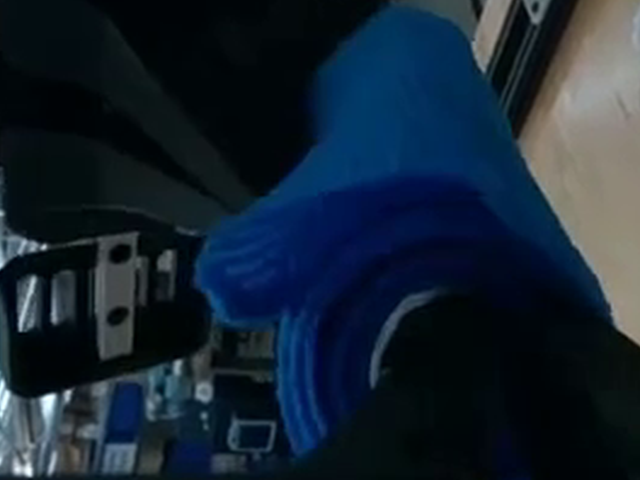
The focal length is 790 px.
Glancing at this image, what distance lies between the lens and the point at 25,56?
6.85 inches

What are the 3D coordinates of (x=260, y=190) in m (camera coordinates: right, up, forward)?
(-0.010, 0.009, 0.135)

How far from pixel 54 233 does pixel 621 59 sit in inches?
14.82

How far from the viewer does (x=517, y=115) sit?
0.614 metres

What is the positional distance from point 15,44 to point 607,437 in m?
0.153

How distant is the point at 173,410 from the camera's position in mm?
4108

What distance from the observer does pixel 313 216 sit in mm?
111

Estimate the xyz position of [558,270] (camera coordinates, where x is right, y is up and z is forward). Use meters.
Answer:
(0.030, -0.004, 0.096)

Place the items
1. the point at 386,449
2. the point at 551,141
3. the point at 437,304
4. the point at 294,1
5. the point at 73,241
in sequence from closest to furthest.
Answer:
the point at 386,449 → the point at 437,304 → the point at 294,1 → the point at 73,241 → the point at 551,141

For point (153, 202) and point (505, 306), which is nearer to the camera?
point (505, 306)

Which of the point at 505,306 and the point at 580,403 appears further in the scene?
the point at 505,306

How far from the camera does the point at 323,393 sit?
10.5 centimetres

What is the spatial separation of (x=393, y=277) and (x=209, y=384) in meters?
3.977

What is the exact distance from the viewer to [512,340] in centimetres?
8.6

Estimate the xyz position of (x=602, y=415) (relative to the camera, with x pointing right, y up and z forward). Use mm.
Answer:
(24, -15, 65)

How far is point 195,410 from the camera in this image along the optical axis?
159.61 inches

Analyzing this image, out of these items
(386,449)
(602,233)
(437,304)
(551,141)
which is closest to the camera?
(386,449)

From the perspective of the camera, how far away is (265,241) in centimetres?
11.4

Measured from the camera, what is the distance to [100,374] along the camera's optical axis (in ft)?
0.739

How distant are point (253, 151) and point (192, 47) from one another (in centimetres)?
2.8

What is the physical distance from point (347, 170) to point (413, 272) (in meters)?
0.021

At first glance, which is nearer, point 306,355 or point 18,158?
point 306,355

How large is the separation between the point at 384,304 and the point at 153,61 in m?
0.072
